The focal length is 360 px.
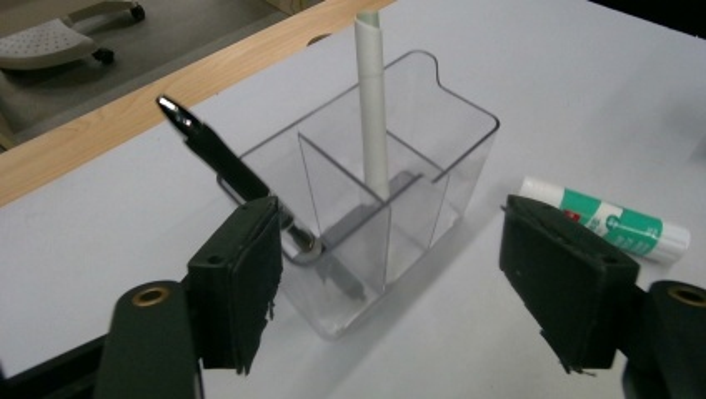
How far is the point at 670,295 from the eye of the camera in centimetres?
6.1

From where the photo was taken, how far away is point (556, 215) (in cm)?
8.5

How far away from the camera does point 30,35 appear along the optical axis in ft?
4.59

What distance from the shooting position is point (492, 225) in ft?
0.81

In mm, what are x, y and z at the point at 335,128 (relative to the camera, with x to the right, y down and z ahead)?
(-9, -37, 187)

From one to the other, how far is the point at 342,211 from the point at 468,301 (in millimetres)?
96

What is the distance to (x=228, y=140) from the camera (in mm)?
305

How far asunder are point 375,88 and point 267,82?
21.3 centimetres

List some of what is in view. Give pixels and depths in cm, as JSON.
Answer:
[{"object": "white pen", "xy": [372, 107], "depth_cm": 17.1}]

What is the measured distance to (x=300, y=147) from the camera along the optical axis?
17.6cm

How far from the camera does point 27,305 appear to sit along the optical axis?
0.741ft

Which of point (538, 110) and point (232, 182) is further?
point (538, 110)

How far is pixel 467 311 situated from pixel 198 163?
0.23 m

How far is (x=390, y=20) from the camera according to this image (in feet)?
1.34

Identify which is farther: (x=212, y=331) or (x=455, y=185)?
(x=455, y=185)

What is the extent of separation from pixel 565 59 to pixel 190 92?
0.38 m

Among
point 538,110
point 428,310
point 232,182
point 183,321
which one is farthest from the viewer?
point 538,110

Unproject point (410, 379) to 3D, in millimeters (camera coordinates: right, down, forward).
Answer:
(30, 97, 193)
